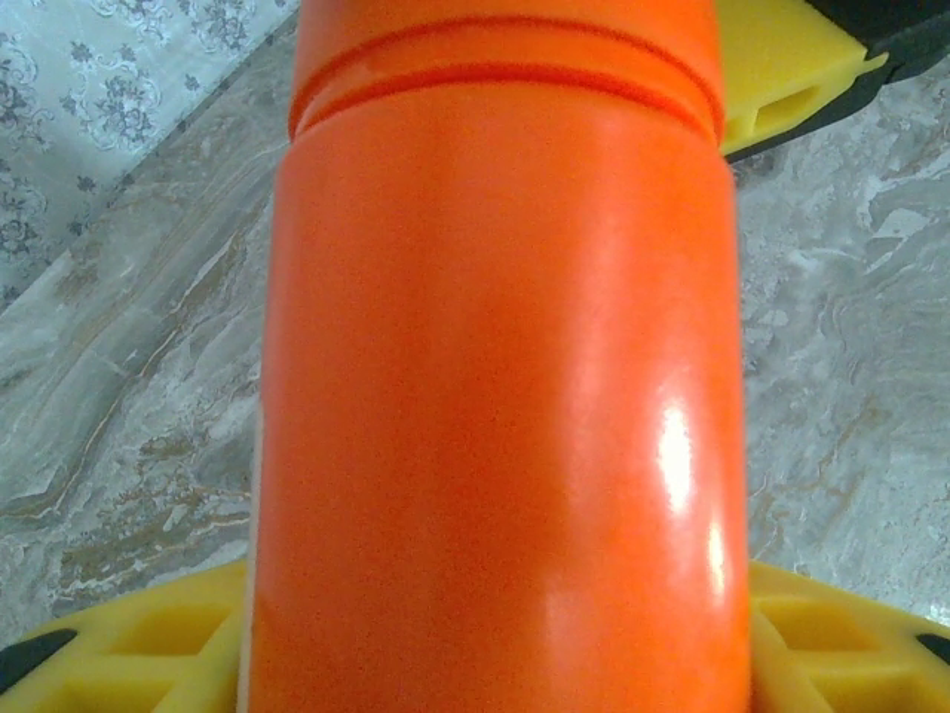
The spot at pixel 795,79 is 239 mm above the floor.
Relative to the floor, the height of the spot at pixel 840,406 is 0 mm.
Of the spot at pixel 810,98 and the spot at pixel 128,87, the spot at pixel 810,98 is higher.
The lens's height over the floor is 303 mm.
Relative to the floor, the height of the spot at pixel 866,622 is 230 mm.
